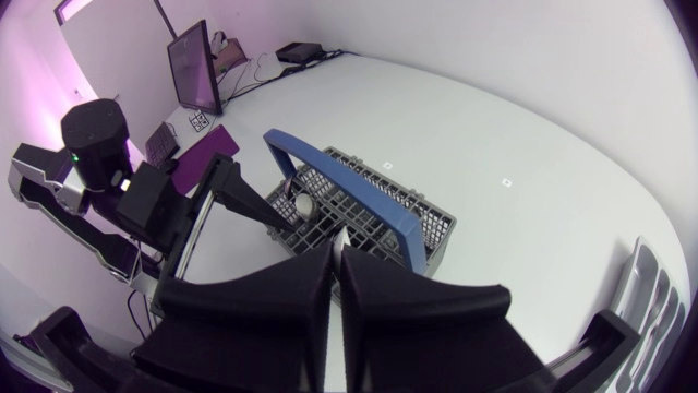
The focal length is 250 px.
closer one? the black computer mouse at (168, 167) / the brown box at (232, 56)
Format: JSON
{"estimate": "black computer mouse"}
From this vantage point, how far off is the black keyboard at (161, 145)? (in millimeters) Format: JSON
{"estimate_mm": 852}
